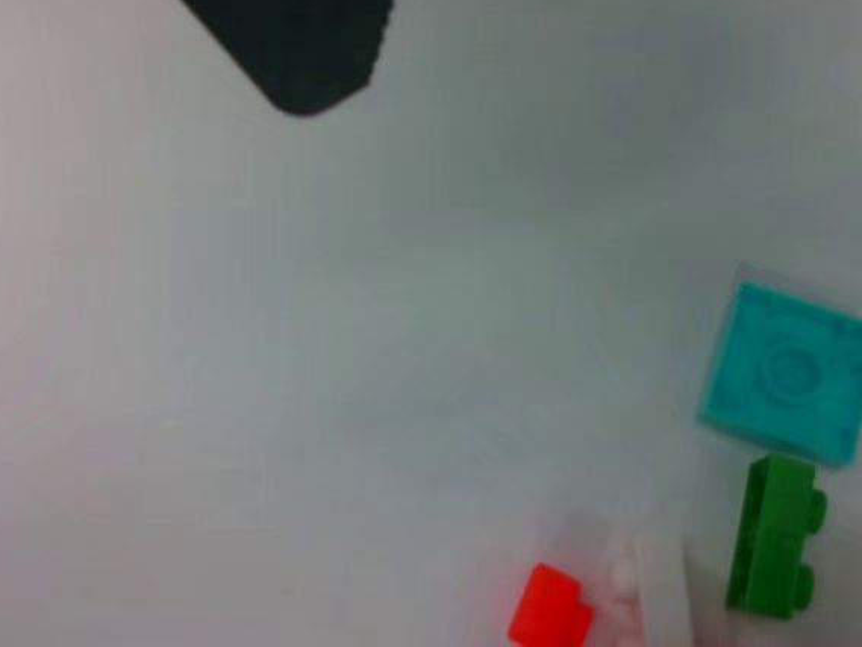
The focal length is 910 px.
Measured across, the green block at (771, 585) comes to 14 millimeters.
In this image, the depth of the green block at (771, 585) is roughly 179 millimeters.
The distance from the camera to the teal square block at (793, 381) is 197 millimeters.
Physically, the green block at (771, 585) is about 30 millimeters in length.
